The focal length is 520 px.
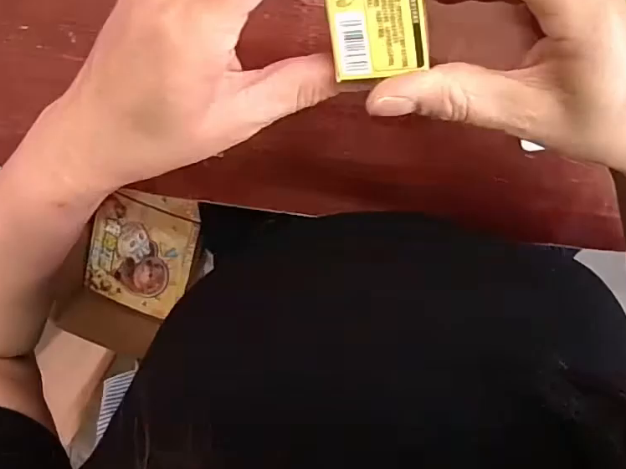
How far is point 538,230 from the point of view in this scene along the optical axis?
327mm

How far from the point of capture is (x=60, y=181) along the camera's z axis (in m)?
0.20

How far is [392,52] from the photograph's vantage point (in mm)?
177

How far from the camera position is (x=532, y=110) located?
0.17m

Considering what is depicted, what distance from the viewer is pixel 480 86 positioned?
0.17 m

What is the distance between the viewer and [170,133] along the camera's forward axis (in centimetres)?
18.4

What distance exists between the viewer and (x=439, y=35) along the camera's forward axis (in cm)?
32.8

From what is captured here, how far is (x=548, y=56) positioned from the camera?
160 mm
